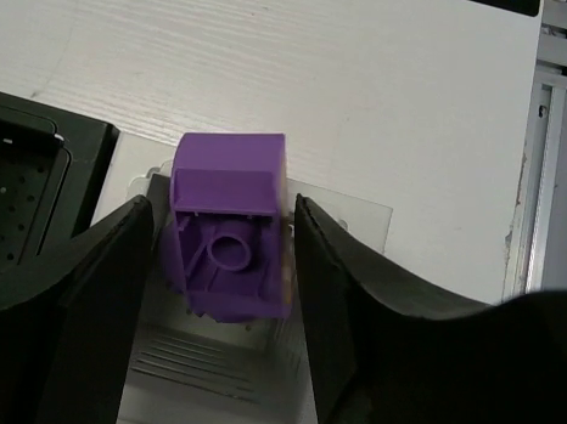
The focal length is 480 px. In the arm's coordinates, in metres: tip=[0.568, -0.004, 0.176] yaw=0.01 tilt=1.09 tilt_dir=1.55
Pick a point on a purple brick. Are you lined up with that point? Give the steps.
Purple brick: pixel (230, 179)
Where the gripper would land if it went straight down: (222, 208)
Gap right in the image ≈ 0.003 m
Gap up in the image ≈ 0.008 m
Image right, in the arm's axes = (cos(yaw), sin(yaw)) = (cos(0.01), sin(0.01)) = (1.000, 0.010)
Image up, in the arm's axes = (-sin(yaw), cos(yaw)) = (-0.010, 1.000)
Move = gap right × image right + gap up × image up = 0.003 × (1.000, 0.010) + 0.008 × (-0.010, 1.000) = (0.003, 0.008) m
New position = tip + move = (0.568, -0.004) + (0.003, 0.008) = (0.571, 0.004) m
Distance to move = √(0.003² + 0.008²) = 0.009 m
Lined up (within 0.02 m)? 0.009 < 0.02, so yes
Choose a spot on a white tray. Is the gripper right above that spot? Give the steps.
White tray: pixel (206, 373)
Where the gripper would land if it went straight down: (222, 208)
Gap right in the image ≈ -0.005 m
Gap up in the image ≈ -0.058 m
Image right, in the arm's axes = (cos(yaw), sin(yaw)) = (cos(0.01), sin(0.01)) = (1.000, 0.010)
Image up, in the arm's axes = (-sin(yaw), cos(yaw)) = (-0.010, 1.000)
Move = gap right × image right + gap up × image up = -0.005 × (1.000, 0.010) + (-0.058) × (-0.010, 1.000) = (-0.004, -0.058) m
New position = tip + move = (0.568, -0.004) + (-0.004, -0.058) = (0.564, -0.062) m
Distance to move = √((-0.004)² + (-0.058)²) = 0.058 m
Lined up (within 0.02 m)? 0.058 ≥ 0.02, so no
